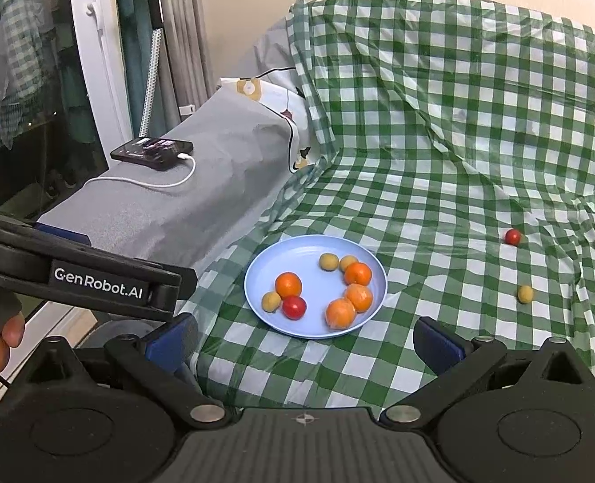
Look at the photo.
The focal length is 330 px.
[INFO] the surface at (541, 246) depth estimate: 48.6 centimetres
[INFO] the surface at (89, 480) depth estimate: 3.4 centimetres
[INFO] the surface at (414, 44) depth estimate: 62.3 centimetres
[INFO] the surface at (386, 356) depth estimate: 37.6 centimetres
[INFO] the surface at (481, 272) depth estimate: 46.9 centimetres
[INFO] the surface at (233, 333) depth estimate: 41.7 centimetres
